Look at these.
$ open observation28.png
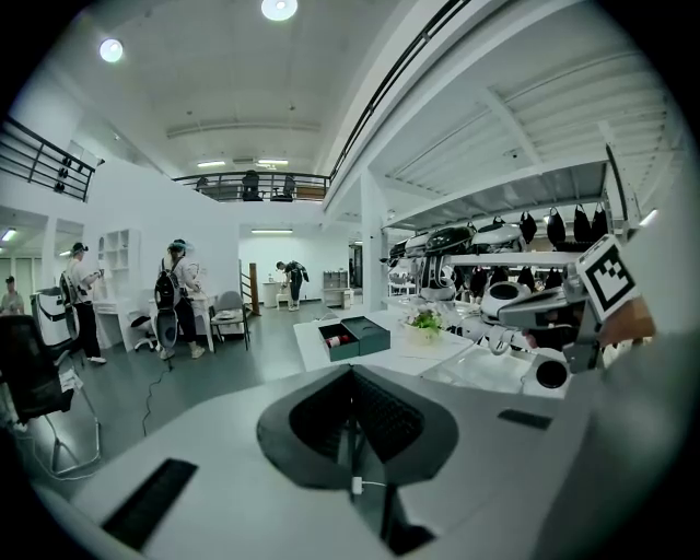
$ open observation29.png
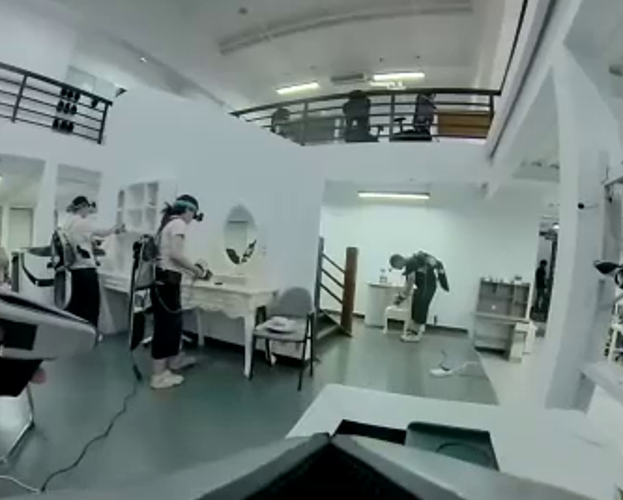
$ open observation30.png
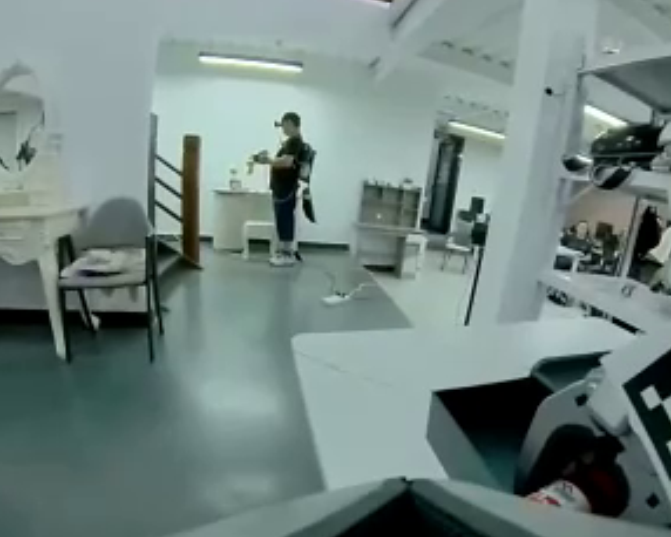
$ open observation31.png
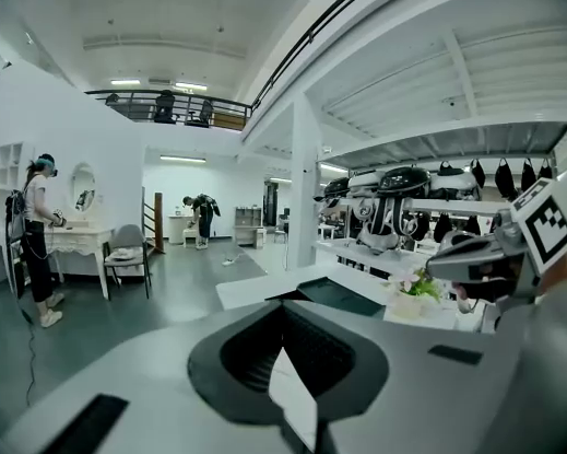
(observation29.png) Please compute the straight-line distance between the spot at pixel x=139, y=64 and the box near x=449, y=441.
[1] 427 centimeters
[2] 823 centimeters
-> [2]
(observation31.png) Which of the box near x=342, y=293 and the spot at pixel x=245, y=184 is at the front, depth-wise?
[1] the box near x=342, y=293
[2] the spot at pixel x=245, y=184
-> [1]
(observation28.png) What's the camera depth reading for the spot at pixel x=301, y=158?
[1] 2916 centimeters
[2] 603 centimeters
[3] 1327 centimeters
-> [2]
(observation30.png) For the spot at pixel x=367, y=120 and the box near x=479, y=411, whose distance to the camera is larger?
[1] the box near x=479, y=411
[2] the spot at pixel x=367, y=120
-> [2]
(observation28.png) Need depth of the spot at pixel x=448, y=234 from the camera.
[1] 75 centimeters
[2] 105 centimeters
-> [2]
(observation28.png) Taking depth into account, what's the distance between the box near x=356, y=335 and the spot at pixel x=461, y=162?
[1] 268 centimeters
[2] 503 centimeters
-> [1]
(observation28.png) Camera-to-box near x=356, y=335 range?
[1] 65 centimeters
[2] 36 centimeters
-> [1]
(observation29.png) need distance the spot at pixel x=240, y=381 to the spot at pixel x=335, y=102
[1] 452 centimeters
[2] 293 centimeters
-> [1]
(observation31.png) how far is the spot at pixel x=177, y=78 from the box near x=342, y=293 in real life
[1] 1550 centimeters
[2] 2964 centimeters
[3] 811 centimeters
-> [3]
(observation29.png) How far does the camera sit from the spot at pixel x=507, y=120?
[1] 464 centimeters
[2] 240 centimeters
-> [2]
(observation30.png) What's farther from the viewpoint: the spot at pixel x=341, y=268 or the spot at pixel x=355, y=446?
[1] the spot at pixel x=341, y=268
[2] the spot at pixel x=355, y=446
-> [1]
